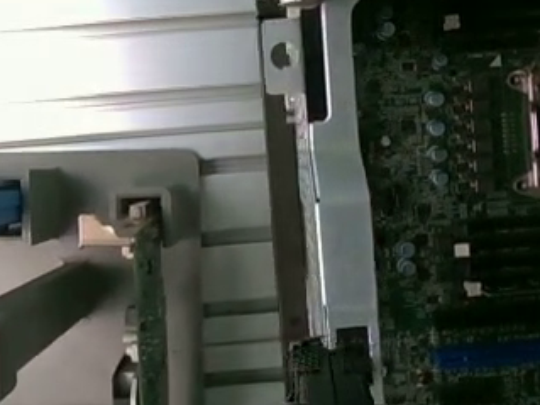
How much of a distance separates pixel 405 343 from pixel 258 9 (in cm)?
19.0

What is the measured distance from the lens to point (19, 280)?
0.372 metres

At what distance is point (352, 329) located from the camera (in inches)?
8.11

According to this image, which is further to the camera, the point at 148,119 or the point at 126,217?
the point at 148,119

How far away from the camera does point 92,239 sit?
0.826 ft

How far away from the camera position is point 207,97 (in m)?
0.369

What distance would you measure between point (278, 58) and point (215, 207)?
16.7cm

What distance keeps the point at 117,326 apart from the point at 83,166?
0.090m

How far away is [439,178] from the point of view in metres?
0.341

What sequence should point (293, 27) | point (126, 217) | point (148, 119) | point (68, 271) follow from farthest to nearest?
point (148, 119) > point (68, 271) > point (126, 217) > point (293, 27)

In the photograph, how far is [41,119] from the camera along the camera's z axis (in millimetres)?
373

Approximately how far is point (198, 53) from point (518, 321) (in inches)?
8.90

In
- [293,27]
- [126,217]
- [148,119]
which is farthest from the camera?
[148,119]

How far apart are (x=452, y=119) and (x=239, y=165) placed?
118 millimetres

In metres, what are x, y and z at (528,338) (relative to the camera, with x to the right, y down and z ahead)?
(0.139, 0.072, 0.355)

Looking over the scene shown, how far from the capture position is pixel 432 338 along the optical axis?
356 mm

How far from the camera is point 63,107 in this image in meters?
0.372

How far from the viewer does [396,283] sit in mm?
354

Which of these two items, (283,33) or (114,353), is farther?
(114,353)

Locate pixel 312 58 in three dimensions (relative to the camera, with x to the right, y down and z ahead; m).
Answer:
(0.014, -0.047, 0.217)

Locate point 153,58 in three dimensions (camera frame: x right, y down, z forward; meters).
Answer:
(-0.065, -0.080, 0.368)

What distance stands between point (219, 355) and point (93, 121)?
0.148m
